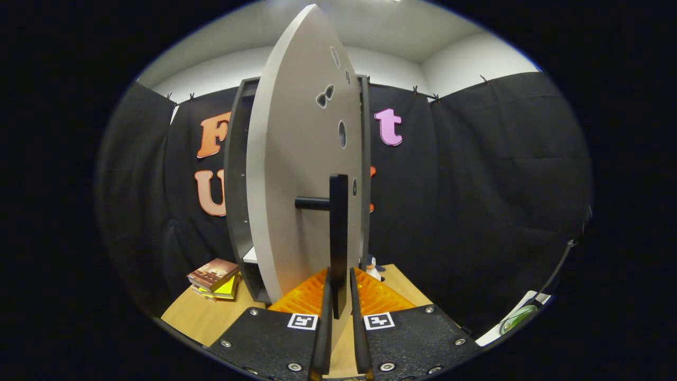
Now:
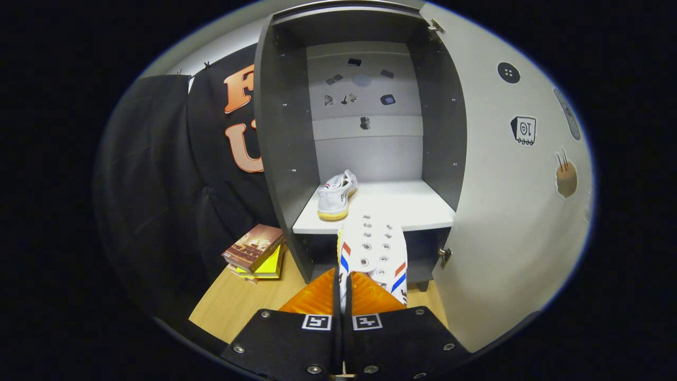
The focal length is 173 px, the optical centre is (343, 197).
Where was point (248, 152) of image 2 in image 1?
[212, 197]
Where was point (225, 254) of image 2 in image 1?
[189, 275]
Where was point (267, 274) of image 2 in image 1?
[224, 295]
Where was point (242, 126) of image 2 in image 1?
[209, 173]
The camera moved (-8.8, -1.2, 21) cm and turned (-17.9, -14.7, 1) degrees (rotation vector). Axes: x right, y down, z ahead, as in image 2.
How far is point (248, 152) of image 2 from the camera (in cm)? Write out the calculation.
In image 1: (212, 197)
Lens distortion: too large to triangulate
Depth ≈ 71.1 cm
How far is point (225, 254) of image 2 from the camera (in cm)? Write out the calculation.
In image 1: (189, 275)
Lens distortion: too large to triangulate
Depth ≈ 51.6 cm
